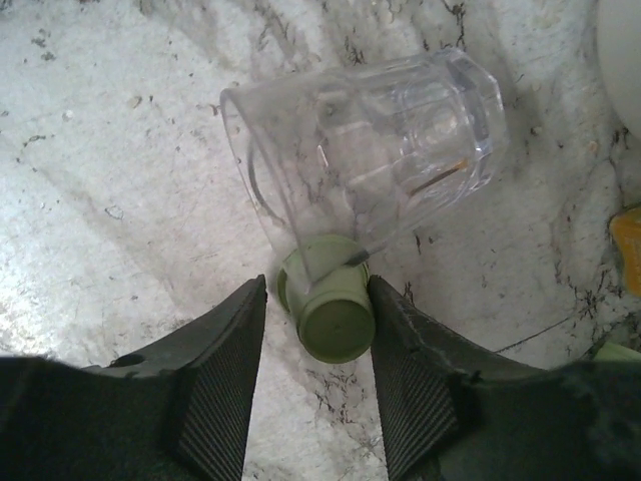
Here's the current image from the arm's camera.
Distance from camera to pixel (x=88, y=189): does it exceed 25 centimeters?
Nope
between pixel (x=244, y=51) and pixel (x=399, y=266) which is further from camera
Pixel (x=399, y=266)
Depth ordering question: pixel (x=516, y=445) in front of pixel (x=338, y=289) relative to the camera?
Yep
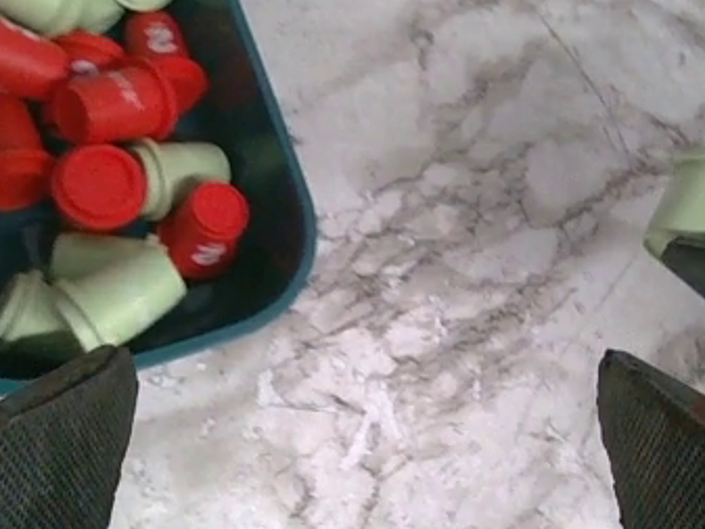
Distance from camera to pixel (x=226, y=222): does it exceed 20 centimeters?
Yep
between pixel (x=685, y=270) and pixel (x=538, y=55) which is further from camera
Pixel (x=538, y=55)
Depth ordering question: pixel (x=490, y=247) in front of pixel (x=237, y=182) relative to the camera?
Nope
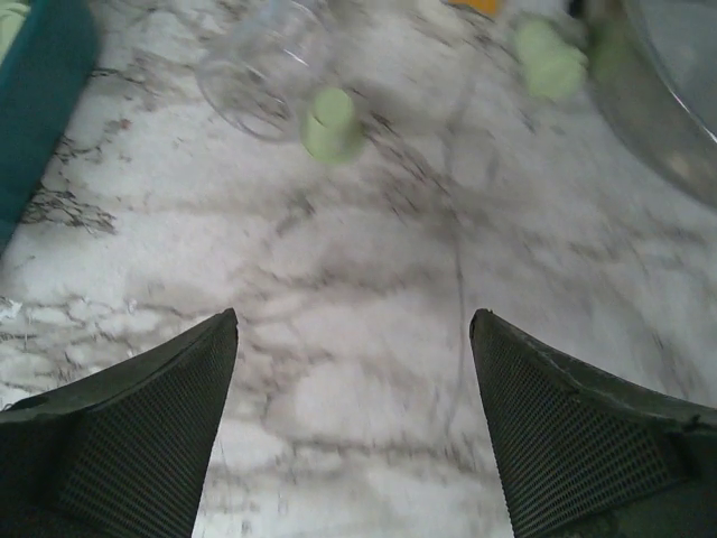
Distance from camera to pixel (x=531, y=63): does it exceed 59 centimeters?
Nope
between pixel (x=173, y=265) and pixel (x=571, y=495) which is further from camera
Pixel (x=173, y=265)
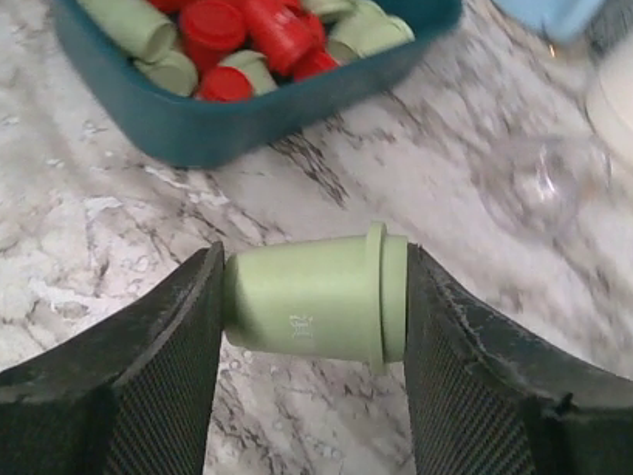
Distance from camera to pixel (x=146, y=214): does it exceed 14 centimeters?
Yep
between pixel (x=107, y=110) and pixel (x=511, y=161) which is further from camera
Pixel (x=511, y=161)
